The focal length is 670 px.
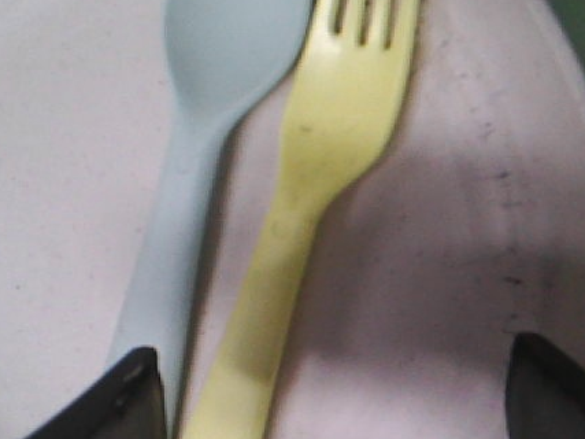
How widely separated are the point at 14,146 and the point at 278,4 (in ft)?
0.250

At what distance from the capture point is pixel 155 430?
0.107 m

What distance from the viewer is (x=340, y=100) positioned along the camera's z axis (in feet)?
0.446

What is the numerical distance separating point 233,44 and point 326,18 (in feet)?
0.068

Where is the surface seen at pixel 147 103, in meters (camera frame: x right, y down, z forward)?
(-0.033, -0.027, 0.157)

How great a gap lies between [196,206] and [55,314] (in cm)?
5.1

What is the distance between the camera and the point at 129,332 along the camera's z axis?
6.29 inches

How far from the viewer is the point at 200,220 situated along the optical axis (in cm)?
14.8

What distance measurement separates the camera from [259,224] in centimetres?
15.1

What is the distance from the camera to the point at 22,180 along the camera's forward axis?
169 millimetres

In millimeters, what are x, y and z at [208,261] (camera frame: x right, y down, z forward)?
(-19, 9, 154)

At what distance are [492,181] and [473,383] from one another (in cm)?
4.2

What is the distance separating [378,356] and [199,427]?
1.75 inches

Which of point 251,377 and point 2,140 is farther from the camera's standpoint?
point 2,140

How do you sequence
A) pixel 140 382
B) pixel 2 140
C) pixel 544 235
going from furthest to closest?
pixel 2 140
pixel 544 235
pixel 140 382

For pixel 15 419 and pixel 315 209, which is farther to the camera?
pixel 15 419

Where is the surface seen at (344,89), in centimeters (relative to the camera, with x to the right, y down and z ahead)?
(1.1, -2.6, 13.5)

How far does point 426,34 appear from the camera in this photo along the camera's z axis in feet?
0.437

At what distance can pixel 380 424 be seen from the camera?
0.148 meters

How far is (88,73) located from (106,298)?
0.053 m

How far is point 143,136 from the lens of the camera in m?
0.158

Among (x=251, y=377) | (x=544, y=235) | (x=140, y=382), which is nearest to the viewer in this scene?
(x=140, y=382)

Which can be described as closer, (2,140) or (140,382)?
(140,382)
